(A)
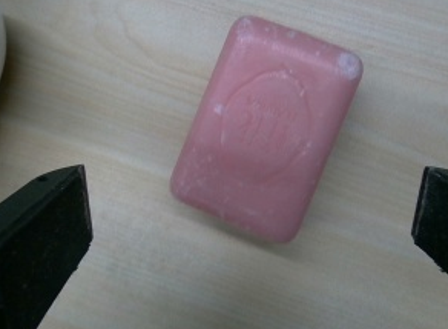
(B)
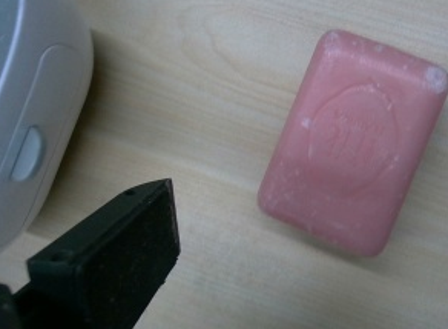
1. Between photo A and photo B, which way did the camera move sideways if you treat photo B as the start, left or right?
Right
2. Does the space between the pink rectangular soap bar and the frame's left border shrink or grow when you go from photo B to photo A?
Shrink
